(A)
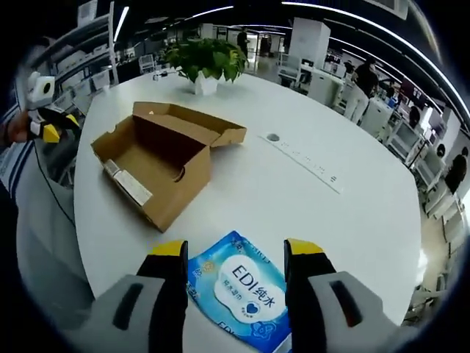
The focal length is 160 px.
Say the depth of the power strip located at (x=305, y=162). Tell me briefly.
It's 38.6 centimeters away.

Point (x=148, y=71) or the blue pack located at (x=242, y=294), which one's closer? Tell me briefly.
The blue pack located at (x=242, y=294) is nearer.

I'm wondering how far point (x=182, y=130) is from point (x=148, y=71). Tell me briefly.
Just about 546.0 centimeters.

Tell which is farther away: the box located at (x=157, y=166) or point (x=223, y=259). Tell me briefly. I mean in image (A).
The box located at (x=157, y=166), I'd say.

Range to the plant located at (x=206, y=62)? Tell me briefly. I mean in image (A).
That's 51.2 centimeters.

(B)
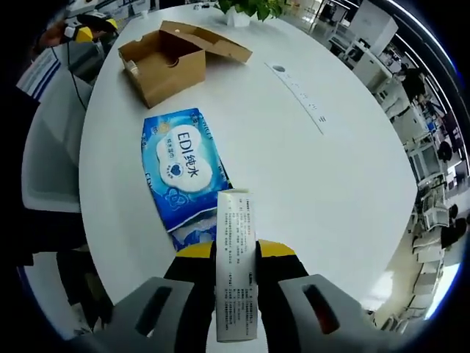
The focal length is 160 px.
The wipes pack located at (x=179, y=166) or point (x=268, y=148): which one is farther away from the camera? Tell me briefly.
It's point (x=268, y=148).

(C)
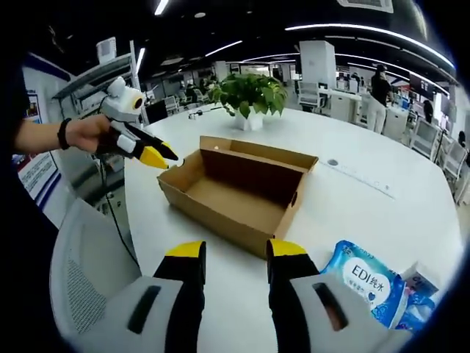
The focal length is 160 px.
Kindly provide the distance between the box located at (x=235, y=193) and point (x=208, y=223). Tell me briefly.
I'd say 12.3 centimeters.

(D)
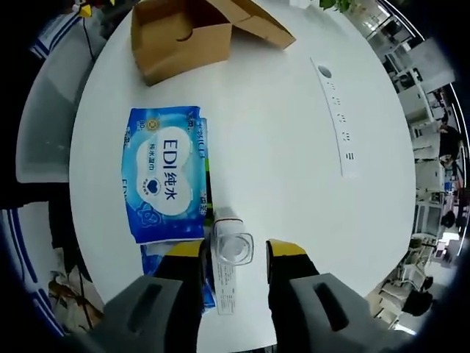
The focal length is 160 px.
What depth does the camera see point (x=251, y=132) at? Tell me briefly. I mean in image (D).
23.4 centimeters from the camera.

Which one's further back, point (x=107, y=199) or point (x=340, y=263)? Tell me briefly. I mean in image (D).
Farther: point (x=340, y=263)

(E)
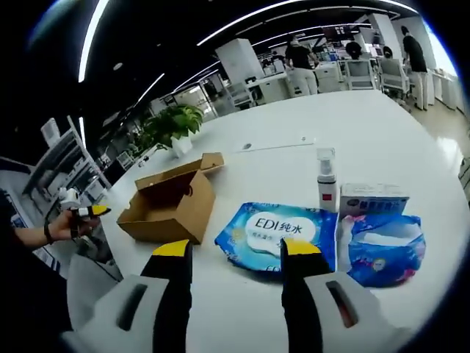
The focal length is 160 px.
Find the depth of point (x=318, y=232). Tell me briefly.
Its depth is about 18.3 centimeters.

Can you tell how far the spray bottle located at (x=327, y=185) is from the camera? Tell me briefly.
Close to 18.7 centimeters.

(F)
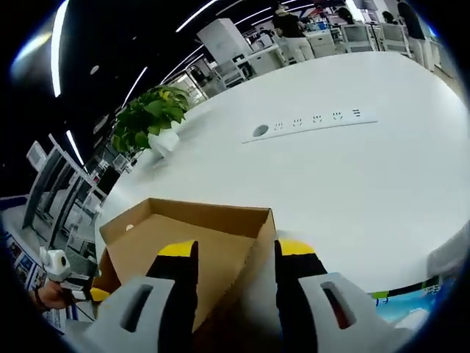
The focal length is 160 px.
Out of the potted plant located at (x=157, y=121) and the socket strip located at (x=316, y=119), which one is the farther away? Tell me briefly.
The potted plant, I'd say.

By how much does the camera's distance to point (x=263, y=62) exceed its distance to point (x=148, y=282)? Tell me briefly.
Point (x=263, y=62) is 218.1 centimeters farther back.

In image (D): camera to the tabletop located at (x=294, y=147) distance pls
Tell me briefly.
Maybe 24.2 centimeters.

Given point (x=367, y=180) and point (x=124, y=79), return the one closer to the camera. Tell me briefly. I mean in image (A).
That would be point (x=367, y=180).

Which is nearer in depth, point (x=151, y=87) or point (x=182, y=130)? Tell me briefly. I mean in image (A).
Should be point (x=182, y=130).

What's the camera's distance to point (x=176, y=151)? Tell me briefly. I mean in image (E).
The depth is 82.1 centimeters.

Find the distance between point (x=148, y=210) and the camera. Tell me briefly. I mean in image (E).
It's about 48.8 centimeters away.

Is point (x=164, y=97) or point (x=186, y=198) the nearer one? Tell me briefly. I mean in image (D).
That's point (x=186, y=198).

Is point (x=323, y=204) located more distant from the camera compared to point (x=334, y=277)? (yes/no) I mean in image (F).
yes

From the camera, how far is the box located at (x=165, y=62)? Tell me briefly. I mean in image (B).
About 34.4 centimeters from the camera.

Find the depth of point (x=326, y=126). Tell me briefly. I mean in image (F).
About 24.3 centimeters from the camera.

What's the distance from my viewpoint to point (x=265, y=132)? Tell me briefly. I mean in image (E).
Approximately 59.9 centimeters.

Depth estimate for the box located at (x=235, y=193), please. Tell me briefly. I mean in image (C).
About 38.7 centimeters.

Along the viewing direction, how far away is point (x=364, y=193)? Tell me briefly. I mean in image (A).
Estimated at 32.3 centimeters.

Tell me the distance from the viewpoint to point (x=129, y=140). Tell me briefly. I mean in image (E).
Roughly 497.8 centimeters.

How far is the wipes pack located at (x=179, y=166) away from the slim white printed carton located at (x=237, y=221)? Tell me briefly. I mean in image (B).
Close to 13.8 centimeters.

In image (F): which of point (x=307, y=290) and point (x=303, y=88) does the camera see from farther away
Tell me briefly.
Point (x=303, y=88) is deeper.

